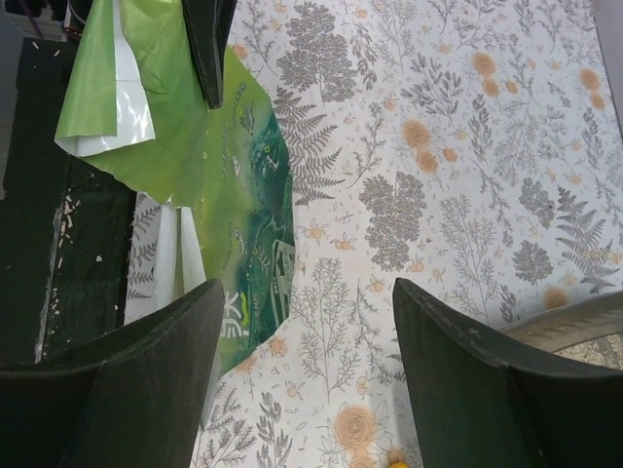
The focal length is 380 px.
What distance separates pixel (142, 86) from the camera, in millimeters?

about 140 mm

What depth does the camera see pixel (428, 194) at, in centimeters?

about 49.1 cm

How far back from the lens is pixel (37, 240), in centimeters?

about 37.2 cm

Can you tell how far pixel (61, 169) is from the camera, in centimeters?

about 39.3 cm

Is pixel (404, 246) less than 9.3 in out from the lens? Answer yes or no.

no

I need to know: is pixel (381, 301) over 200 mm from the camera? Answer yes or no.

yes

